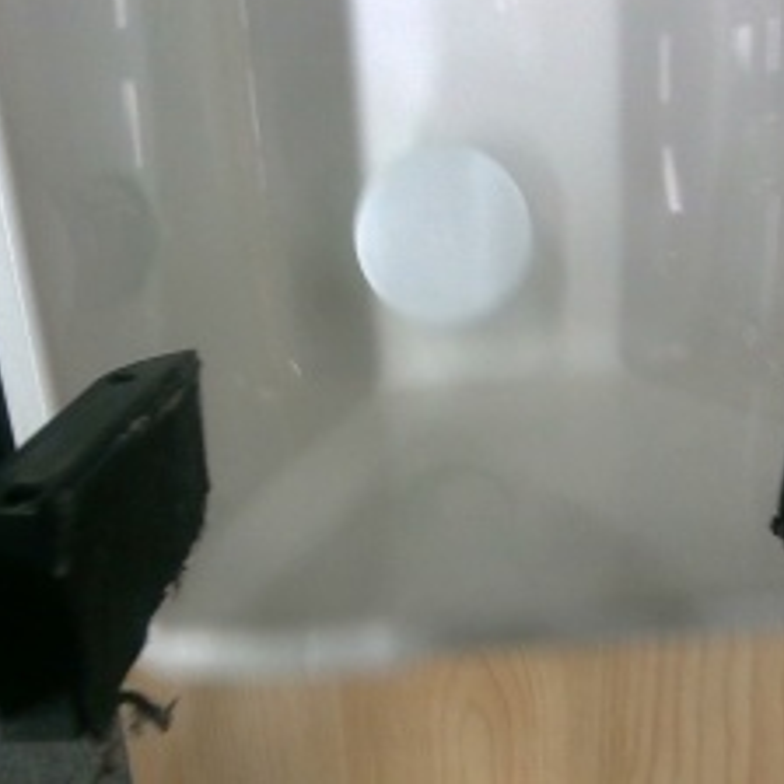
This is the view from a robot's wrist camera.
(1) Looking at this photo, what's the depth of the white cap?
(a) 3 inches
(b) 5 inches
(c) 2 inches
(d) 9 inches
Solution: d
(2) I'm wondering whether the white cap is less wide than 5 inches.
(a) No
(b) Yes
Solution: b
